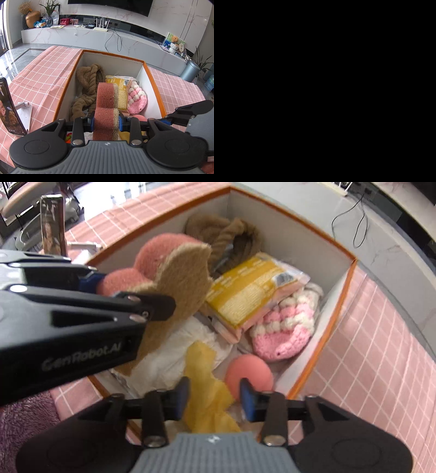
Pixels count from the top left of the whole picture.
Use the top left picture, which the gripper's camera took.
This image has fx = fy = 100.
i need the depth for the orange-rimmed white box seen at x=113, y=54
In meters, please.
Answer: 0.31
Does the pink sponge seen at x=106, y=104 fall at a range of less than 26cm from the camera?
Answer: Yep
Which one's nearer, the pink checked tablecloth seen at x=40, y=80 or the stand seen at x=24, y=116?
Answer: stand
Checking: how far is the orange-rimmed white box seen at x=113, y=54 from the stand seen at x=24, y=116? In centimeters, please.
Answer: 34
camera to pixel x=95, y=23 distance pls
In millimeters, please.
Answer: 1285
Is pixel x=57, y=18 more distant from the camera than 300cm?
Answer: Nope
